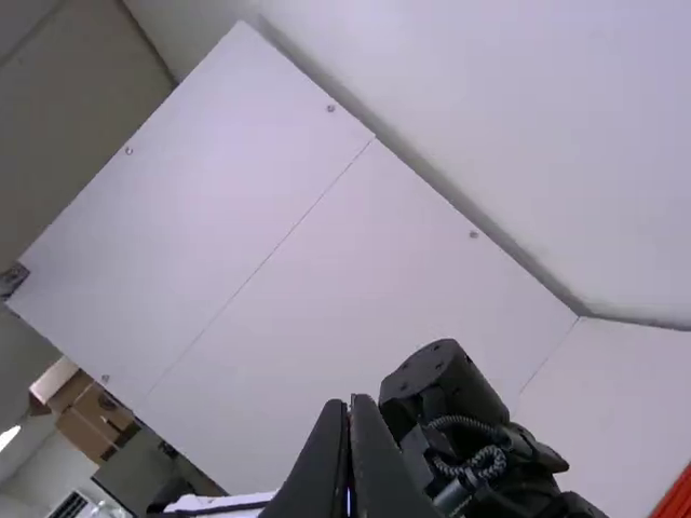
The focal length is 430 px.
Between the spot at x=537, y=201 and the spot at x=518, y=266, what's the distance (cm)? Leave out the unit. Answer: 22.9
Please determine how far apart the spot at x=77, y=127 and the spot at x=455, y=205 are. Use cm. Leave out the unit. Answer: 103.5
Which is nearer in depth, the spot at x=537, y=201 or the spot at x=518, y=266? Answer: spot at x=537, y=201
